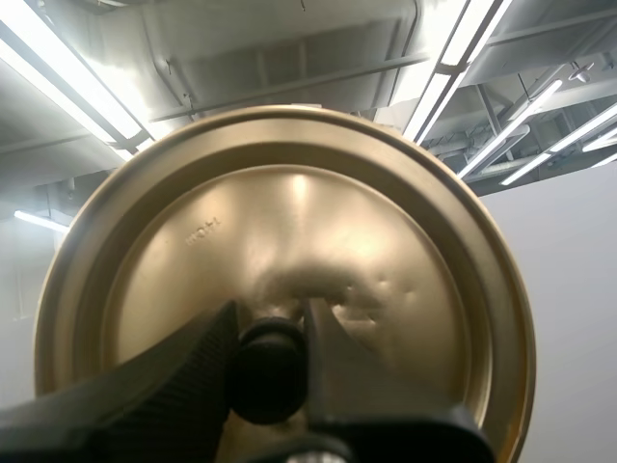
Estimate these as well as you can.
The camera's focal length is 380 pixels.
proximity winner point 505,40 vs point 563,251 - point 563,251
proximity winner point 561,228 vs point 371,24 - point 561,228
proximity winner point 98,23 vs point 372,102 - point 98,23
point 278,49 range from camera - 1.9 m
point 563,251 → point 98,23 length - 1.9 m
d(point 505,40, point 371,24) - 0.9 m
